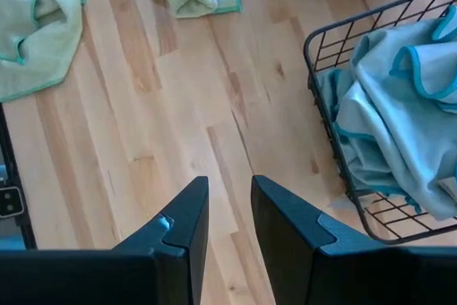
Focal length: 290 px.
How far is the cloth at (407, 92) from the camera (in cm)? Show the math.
Real size ≈ 17.8 cm
Endpoints: (407, 25), (407, 196)
Apparent size = 196 - 25 = 171 px
Distance = focal length × real size / apparent size = 290 × 17.8 / 171 = 30.2 cm
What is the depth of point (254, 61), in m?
0.427
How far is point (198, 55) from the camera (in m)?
0.441
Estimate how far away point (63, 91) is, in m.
0.474
